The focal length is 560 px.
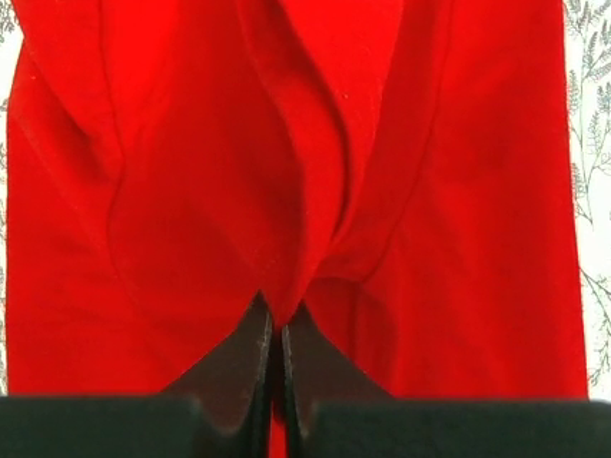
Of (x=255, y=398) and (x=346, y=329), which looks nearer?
(x=255, y=398)

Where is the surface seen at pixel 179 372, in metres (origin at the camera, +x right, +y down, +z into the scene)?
(-0.049, 0.056, 0.218)

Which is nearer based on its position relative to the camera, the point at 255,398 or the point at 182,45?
the point at 255,398

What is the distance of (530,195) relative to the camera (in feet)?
0.750

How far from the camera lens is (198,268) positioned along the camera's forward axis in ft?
0.671

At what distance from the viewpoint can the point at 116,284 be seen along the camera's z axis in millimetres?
219

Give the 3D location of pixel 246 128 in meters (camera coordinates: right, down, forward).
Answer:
(-0.021, -0.035, 0.195)

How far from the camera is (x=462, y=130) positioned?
229 mm

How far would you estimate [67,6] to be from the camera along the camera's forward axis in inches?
8.38

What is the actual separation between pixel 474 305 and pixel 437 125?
0.242 feet

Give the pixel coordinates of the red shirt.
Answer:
(312, 63)

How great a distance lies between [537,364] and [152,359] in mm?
153

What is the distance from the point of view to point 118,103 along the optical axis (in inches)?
8.37

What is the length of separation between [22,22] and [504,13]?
0.636 feet

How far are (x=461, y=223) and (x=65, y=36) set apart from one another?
0.172 meters

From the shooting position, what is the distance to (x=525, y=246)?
0.746ft

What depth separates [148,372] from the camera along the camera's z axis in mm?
221

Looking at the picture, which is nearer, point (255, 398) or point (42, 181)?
point (255, 398)
